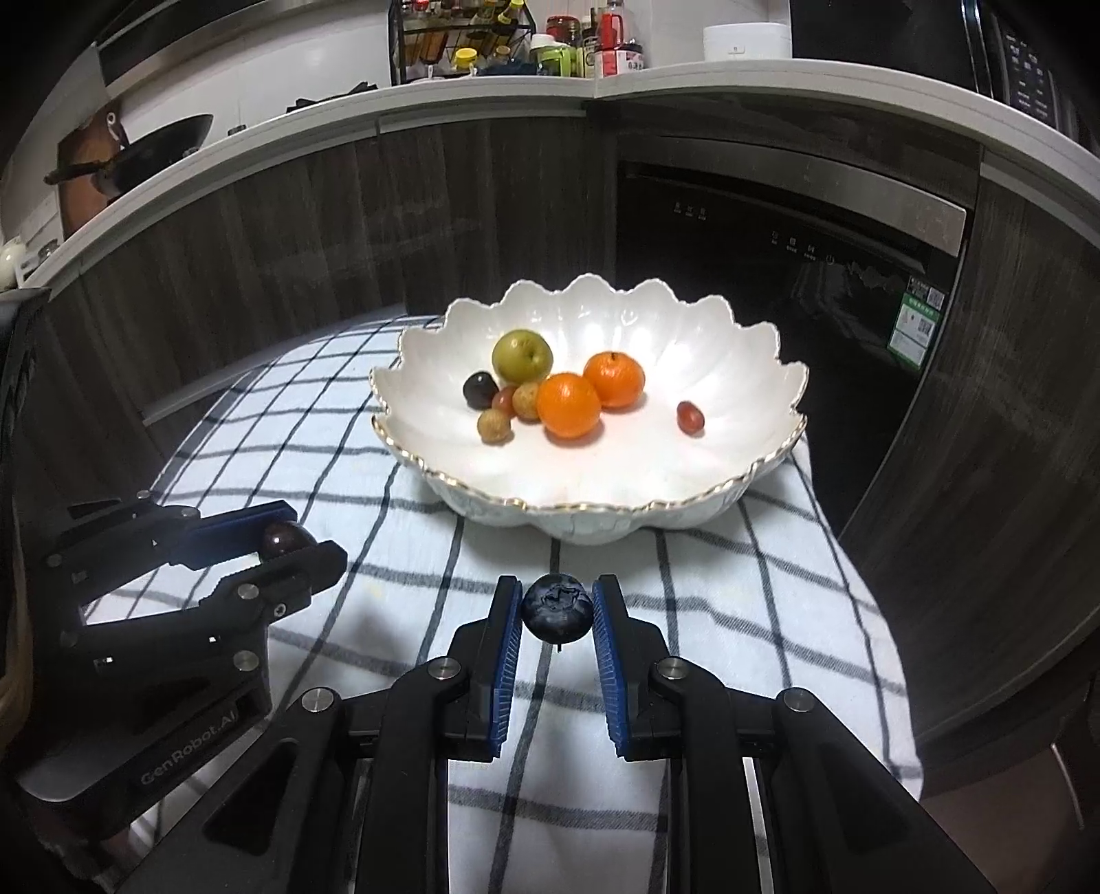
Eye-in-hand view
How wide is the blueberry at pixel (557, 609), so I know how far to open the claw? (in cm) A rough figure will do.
2 centimeters.
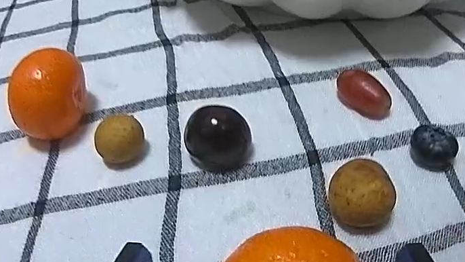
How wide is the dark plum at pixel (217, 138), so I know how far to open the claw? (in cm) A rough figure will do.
3 centimeters.
